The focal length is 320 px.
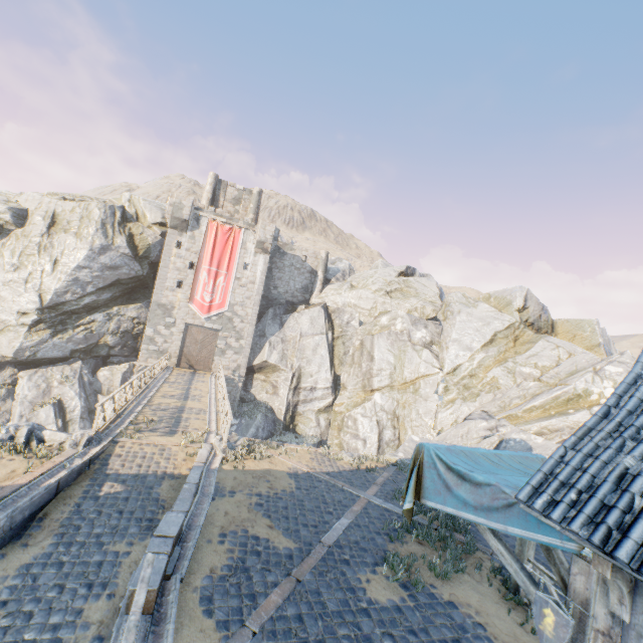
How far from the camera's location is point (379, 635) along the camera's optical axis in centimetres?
550

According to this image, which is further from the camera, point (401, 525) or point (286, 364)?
point (286, 364)

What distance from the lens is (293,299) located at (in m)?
34.7

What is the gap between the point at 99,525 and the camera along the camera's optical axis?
25.3 feet

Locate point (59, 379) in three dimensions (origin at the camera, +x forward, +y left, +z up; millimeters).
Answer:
(24812, 20199, -4458)

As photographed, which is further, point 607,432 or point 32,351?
point 32,351

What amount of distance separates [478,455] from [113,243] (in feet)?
101

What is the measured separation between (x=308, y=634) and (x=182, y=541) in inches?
125

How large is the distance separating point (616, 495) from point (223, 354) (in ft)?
95.2

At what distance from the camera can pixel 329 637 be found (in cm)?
527

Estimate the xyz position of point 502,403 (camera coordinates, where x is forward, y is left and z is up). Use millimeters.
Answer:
(20875, -11775, -5317)

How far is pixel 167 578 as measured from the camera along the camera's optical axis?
5.75 meters

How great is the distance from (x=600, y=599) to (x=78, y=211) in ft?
118

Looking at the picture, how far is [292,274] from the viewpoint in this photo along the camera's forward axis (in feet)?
114

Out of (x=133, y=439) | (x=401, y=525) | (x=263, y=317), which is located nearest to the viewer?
(x=401, y=525)

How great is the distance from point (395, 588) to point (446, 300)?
1071 inches

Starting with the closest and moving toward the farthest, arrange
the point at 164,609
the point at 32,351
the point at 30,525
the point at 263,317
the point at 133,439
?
the point at 164,609, the point at 30,525, the point at 133,439, the point at 32,351, the point at 263,317

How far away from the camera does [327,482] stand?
1114cm

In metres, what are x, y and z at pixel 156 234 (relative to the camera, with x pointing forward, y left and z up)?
(29.62, 15.23, 8.01)

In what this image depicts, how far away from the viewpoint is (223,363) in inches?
1163

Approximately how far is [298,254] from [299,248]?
2.20ft

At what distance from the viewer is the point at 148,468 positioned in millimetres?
10109

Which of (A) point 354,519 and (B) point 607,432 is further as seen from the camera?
(A) point 354,519
